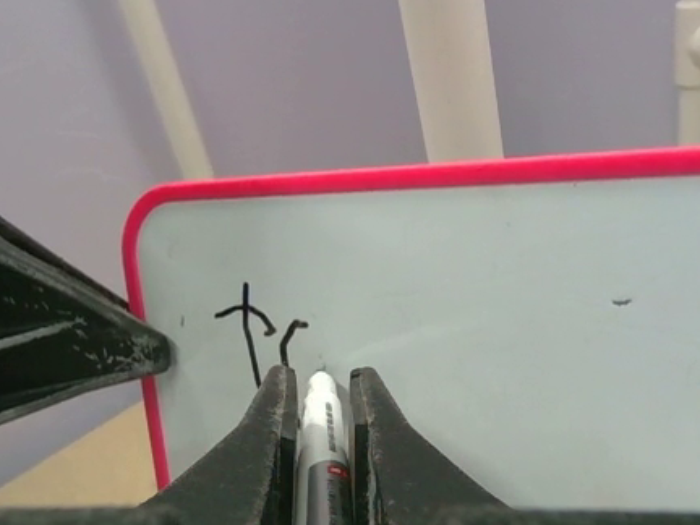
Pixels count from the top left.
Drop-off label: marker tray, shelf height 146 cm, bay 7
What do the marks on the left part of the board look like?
They are thin, dark hand-drawn strokes, one of them shaped a bit like a cross with a hooked arm.
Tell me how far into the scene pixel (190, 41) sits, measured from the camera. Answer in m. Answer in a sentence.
The camera is separated from pixel (190, 41) by 0.588 m.
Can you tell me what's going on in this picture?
A gripper is holding a marker up to a pink-edged whiteboard that has a few black strokes on it.
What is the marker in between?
The two dark gripper fingers
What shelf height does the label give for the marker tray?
The label gives a shelf height of 146 cm.
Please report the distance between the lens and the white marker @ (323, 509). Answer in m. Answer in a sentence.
Seen from the camera, the white marker @ (323, 509) lies at a depth of 0.098 m.
